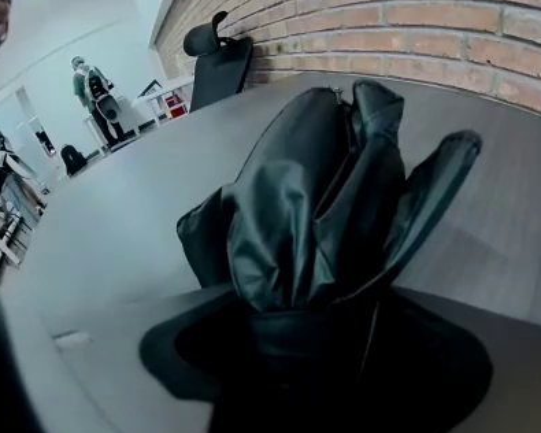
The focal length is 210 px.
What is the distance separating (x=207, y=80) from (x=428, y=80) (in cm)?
91.9

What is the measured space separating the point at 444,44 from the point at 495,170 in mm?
305

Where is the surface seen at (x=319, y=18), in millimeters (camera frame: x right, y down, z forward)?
(109, -530, 389)

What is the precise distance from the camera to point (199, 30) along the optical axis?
26.28 inches

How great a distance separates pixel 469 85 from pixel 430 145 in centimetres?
24.9

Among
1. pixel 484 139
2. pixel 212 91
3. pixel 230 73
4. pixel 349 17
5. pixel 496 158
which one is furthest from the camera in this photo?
pixel 212 91

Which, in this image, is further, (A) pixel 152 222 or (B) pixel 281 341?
(A) pixel 152 222

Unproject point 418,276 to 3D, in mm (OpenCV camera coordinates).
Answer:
(86, 39, 103)

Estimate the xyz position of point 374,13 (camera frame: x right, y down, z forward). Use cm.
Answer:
(20.7, -43.7, 27.3)

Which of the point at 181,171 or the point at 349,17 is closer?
the point at 181,171

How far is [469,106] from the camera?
0.202m

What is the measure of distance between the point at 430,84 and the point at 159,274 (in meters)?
0.526

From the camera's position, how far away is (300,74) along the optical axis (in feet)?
1.791

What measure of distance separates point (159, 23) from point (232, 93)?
7.163ft

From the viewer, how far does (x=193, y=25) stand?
42.29 inches

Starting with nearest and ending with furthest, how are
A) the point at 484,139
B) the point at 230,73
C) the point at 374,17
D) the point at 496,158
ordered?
the point at 496,158 → the point at 484,139 → the point at 374,17 → the point at 230,73

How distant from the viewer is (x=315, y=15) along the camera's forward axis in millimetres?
392

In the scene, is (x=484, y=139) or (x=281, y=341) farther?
(x=484, y=139)

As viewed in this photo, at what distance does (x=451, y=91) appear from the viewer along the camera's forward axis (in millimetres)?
249

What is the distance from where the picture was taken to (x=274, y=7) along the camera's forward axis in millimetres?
478

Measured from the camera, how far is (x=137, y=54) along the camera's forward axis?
2.721 meters

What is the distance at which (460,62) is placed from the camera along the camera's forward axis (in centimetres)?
20.5

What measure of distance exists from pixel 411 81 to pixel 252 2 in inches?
26.96
